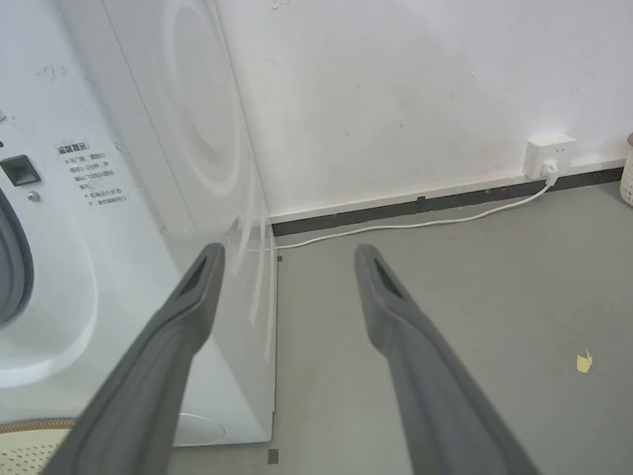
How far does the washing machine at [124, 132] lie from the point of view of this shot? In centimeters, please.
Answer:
19.6 centimeters from the camera.
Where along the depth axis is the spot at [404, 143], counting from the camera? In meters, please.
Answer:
Its depth is about 0.771 meters.
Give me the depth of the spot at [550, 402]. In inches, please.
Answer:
It's 19.6 inches away.
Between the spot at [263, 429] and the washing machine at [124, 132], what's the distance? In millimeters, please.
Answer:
427 millimeters or so.
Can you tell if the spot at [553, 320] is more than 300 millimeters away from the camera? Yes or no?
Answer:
Yes.
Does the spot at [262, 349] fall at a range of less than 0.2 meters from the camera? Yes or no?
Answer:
No.
